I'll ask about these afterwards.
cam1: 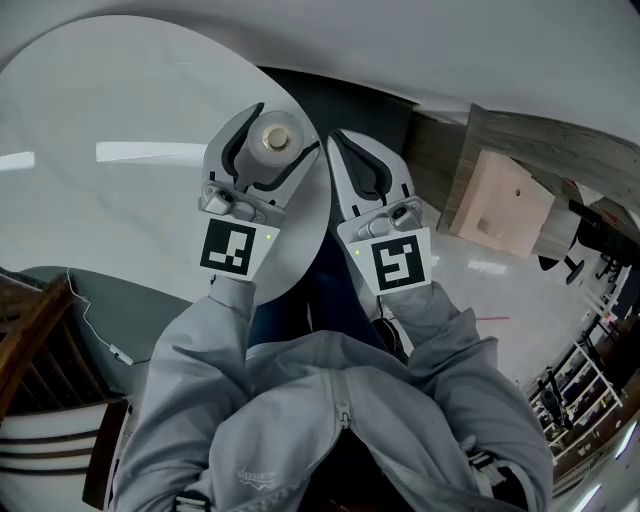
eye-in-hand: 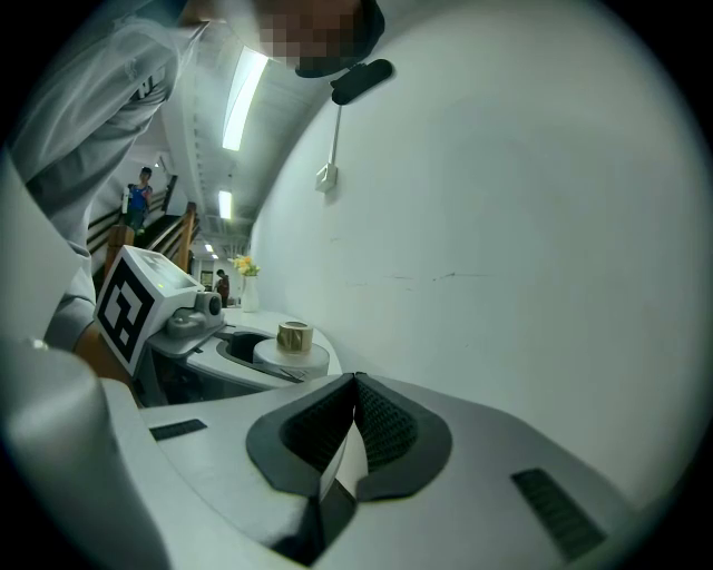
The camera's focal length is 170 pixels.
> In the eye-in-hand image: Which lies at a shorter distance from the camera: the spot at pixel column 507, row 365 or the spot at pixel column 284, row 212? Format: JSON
{"estimate": "spot at pixel column 507, row 365"}
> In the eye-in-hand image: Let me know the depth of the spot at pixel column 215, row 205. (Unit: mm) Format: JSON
{"estimate_mm": 2760}
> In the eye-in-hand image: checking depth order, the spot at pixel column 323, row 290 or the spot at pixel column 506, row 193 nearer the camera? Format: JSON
{"estimate": "spot at pixel column 506, row 193"}
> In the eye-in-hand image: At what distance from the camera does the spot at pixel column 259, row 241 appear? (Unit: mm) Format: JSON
{"estimate_mm": 2168}
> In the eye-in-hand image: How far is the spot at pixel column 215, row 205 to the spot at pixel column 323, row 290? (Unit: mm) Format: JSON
{"estimate_mm": 3982}
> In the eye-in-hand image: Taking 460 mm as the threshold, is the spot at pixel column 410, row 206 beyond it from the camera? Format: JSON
{"estimate": false}
